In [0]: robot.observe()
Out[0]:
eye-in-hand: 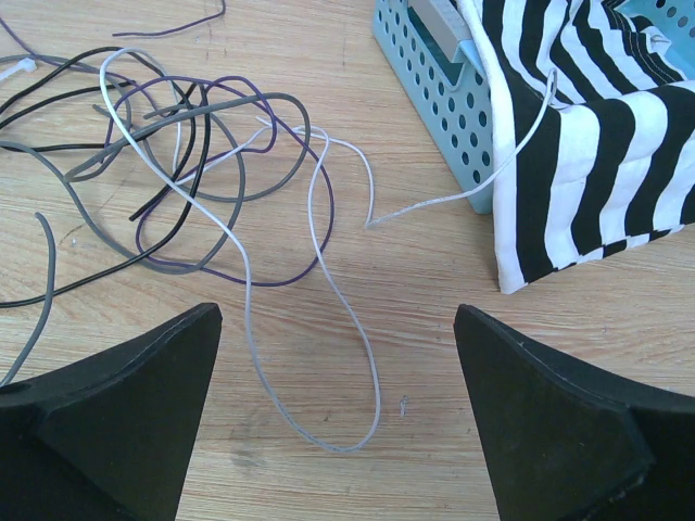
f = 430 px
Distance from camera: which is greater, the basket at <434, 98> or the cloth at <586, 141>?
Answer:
basket
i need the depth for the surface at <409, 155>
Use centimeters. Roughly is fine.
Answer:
28
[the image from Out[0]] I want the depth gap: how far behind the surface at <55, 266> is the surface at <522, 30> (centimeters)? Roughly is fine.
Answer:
10
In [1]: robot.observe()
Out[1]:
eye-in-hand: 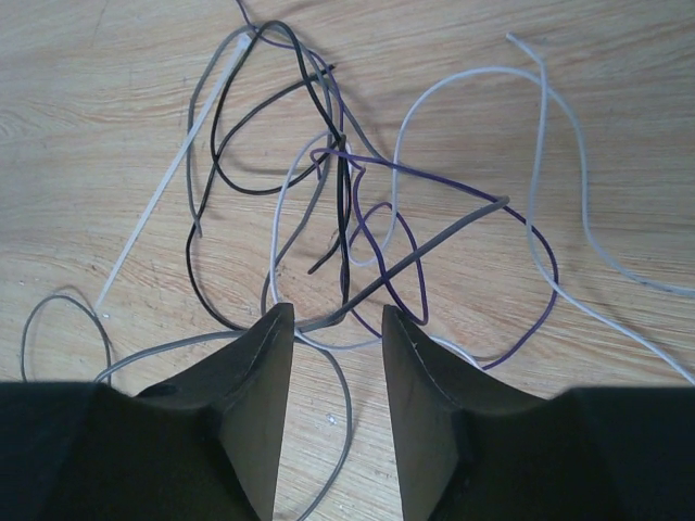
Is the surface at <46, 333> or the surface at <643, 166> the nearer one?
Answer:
surface at <643, 166>
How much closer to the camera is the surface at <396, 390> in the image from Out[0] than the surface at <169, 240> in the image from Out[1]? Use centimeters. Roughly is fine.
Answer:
10
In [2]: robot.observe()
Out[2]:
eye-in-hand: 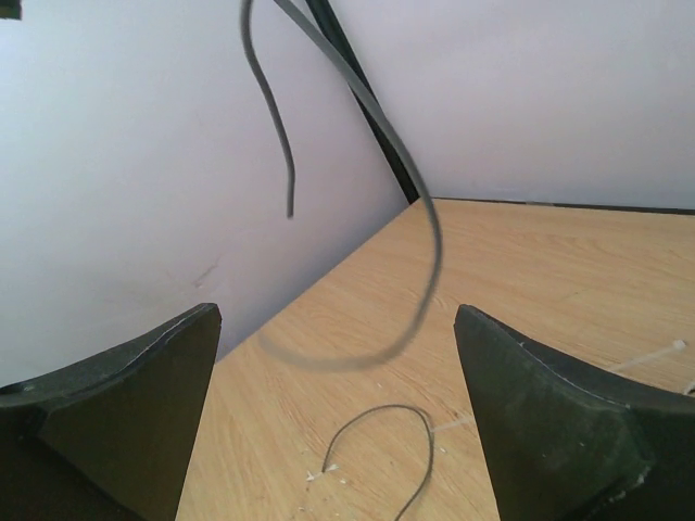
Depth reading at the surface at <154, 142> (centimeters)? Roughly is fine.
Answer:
74
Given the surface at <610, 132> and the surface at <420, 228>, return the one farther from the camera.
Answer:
surface at <420, 228>
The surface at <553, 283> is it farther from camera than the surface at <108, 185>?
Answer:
Nope.
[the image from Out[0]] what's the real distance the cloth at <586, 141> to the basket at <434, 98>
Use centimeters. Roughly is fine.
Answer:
11
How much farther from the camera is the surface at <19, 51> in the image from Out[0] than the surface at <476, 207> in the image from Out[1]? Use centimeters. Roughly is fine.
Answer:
10
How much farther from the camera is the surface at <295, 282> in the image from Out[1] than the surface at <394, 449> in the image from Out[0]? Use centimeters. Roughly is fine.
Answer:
6
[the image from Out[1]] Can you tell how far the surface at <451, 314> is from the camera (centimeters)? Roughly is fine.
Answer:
20
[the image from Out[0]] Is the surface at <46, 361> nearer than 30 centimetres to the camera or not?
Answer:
Yep.
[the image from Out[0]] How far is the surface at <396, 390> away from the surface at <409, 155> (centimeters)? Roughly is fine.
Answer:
15
